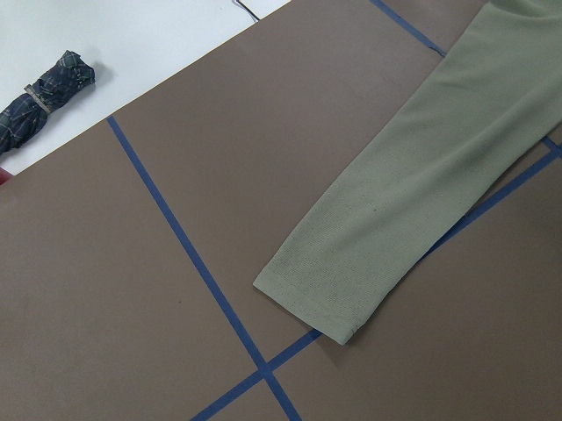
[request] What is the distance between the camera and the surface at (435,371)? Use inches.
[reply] Around 15.3 in.
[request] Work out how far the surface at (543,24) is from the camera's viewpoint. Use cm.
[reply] Around 52.0 cm.
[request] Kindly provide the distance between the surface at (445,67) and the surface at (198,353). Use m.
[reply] Around 0.453 m.
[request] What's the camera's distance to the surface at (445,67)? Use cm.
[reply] Around 51.8 cm.
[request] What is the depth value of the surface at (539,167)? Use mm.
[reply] Around 451 mm.
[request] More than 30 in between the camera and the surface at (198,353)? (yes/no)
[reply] No.
